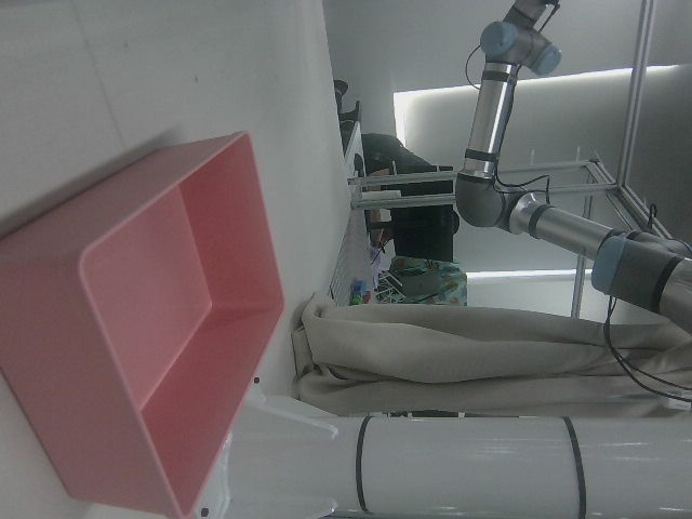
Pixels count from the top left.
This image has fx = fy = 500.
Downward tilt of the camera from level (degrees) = 10
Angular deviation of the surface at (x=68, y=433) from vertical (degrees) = 4
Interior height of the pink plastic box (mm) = 100
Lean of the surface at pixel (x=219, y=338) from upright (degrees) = 0
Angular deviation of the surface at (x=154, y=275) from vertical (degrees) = 89
